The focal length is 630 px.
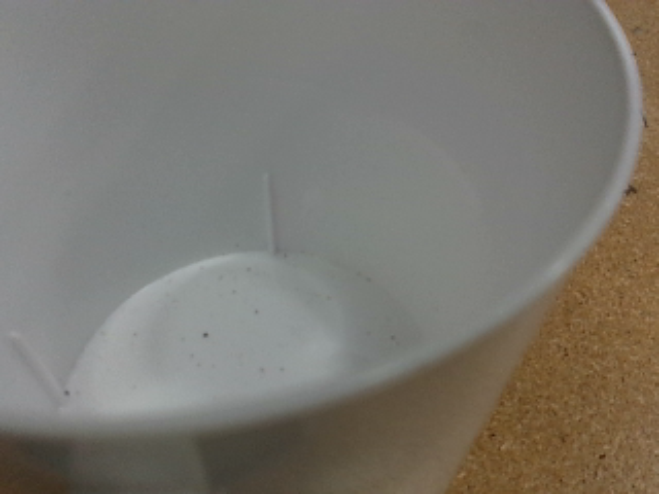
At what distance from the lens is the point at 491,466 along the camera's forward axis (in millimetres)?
203

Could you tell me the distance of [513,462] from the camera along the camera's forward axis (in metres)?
0.20

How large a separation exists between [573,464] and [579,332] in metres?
0.05

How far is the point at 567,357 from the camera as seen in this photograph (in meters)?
0.23

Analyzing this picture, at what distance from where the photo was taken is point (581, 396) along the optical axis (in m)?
0.22

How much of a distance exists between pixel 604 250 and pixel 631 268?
0.01 metres

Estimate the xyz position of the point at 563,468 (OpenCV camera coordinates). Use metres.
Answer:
(0.071, 0.071, 0.203)

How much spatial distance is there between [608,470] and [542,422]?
2.4 cm

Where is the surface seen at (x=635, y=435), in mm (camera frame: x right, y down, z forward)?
(98, 63, 211)

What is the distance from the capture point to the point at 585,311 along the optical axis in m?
0.24

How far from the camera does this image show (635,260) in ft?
0.86

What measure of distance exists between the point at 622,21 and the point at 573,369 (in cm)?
25.0

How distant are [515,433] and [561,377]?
0.096 ft

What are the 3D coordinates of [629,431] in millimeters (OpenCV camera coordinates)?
(97, 62, 212)

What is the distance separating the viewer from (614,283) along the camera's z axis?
0.25 metres

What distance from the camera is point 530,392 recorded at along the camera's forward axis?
220 mm

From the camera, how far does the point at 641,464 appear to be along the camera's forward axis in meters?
0.20
